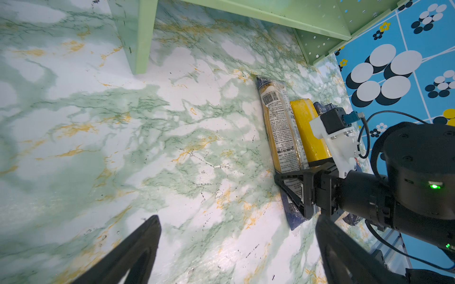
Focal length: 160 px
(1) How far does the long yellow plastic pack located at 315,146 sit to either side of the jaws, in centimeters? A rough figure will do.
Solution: 18 cm right or so.
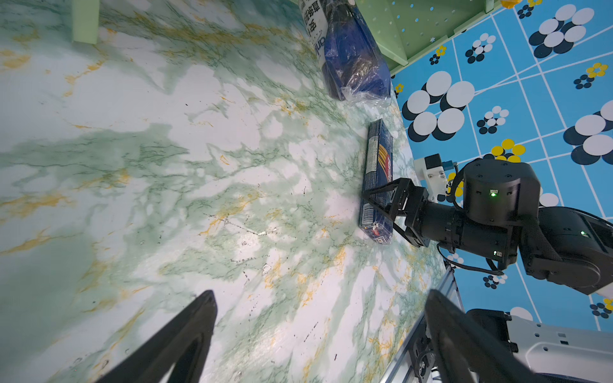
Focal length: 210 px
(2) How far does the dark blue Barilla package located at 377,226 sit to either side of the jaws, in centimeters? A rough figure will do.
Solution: 11 cm right or so.
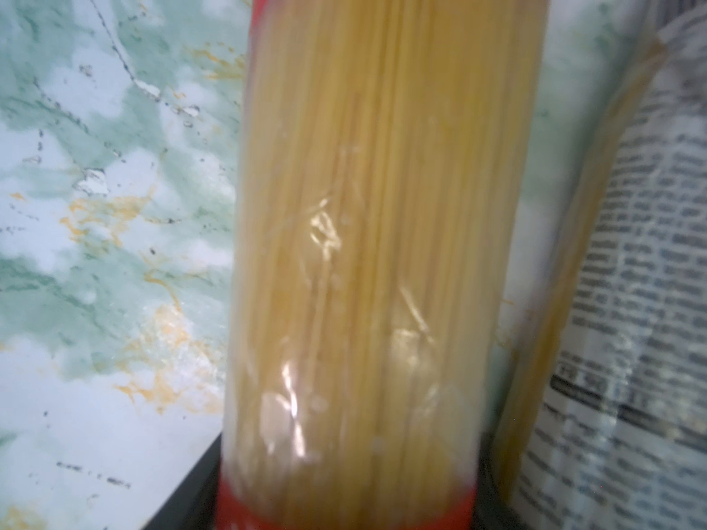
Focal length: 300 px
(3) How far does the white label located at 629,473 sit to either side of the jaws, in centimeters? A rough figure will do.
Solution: 7 cm right or so.
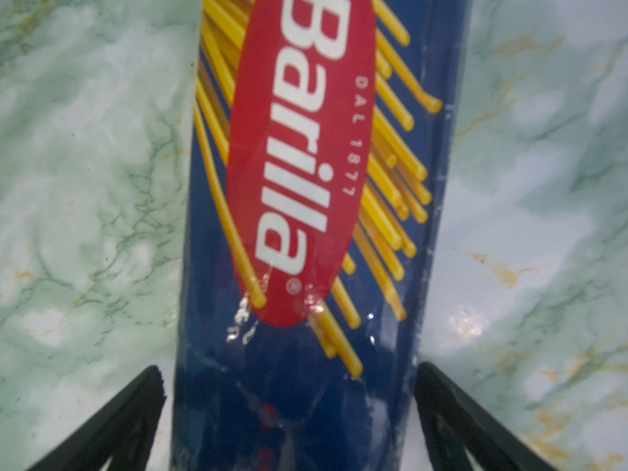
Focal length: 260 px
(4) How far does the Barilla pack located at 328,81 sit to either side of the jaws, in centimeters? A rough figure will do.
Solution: 1 cm right or so.
